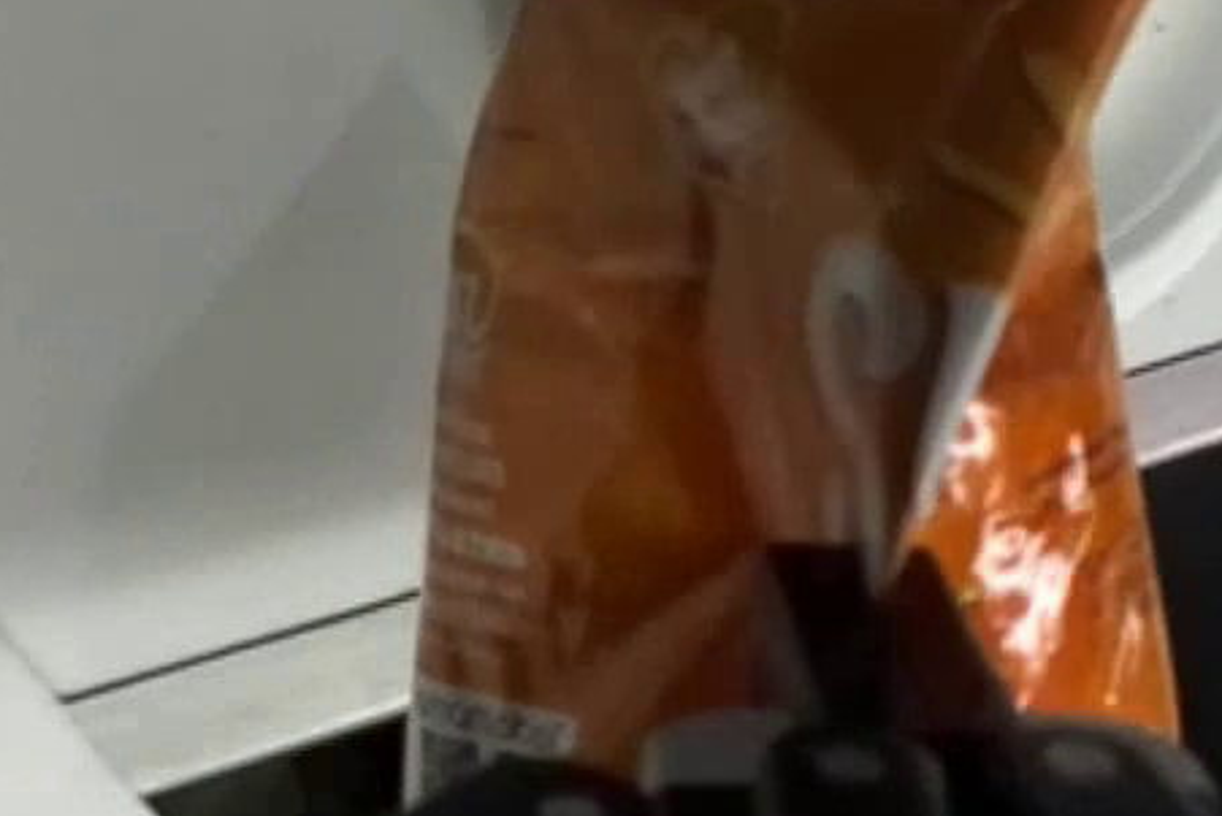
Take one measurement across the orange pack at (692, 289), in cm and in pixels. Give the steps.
Real size ≈ 5.7 cm
Edges: (449, 279), (1110, 307)
Apparent size = √((1110 - 449)² + (307 - 279)²) = 662 px
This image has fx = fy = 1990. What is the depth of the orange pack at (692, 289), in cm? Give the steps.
Depth = focal length × real size / apparent size = 1990 × 5.7 / 662 = 17.1 cm
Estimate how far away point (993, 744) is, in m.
0.133
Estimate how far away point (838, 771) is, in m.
0.126
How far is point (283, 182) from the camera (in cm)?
28.0
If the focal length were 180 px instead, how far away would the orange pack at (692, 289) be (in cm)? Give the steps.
Depth = focal length × real size / apparent size = 180 × 5.7 / 662 = 1.5 cm
